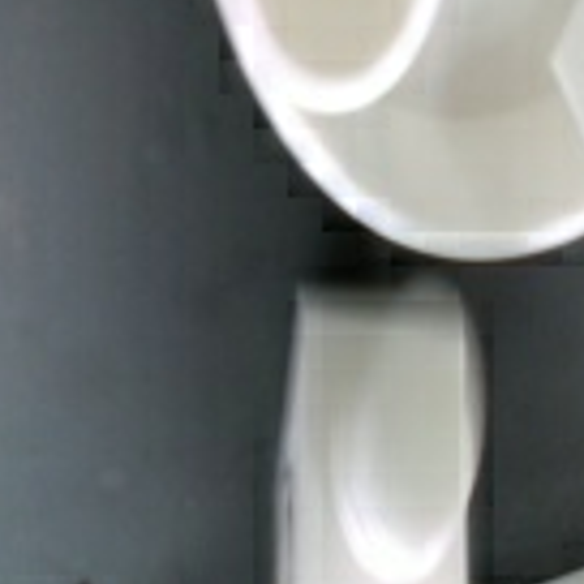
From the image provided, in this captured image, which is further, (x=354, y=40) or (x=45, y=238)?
(x=45, y=238)

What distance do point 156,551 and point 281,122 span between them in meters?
0.127

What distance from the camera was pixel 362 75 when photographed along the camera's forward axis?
4.15 inches

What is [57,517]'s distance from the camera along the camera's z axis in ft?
0.665

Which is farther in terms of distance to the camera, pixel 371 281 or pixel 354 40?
pixel 371 281

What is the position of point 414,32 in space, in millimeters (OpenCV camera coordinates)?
(19, -23, 104)

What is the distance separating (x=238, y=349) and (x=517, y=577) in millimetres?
114

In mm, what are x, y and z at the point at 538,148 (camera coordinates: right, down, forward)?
(48, -16, 129)

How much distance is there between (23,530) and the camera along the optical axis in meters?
0.204

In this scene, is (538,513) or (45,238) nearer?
(45,238)

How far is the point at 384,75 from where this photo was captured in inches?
4.16

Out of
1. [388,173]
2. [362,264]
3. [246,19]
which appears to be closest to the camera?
[246,19]

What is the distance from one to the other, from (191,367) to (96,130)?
0.153 feet

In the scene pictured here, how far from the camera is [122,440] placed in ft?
0.623

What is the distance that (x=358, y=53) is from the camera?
10.7cm

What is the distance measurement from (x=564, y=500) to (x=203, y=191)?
0.130 metres

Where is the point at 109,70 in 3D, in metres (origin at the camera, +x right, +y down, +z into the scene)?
(-0.037, -0.026, 0.142)

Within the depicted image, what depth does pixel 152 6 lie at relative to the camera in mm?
136

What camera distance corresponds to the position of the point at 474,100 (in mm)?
135

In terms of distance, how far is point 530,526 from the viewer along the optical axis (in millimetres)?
216

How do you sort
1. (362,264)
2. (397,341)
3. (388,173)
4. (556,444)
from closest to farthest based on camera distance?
(388,173) → (397,341) → (362,264) → (556,444)

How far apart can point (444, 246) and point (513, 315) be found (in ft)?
0.208
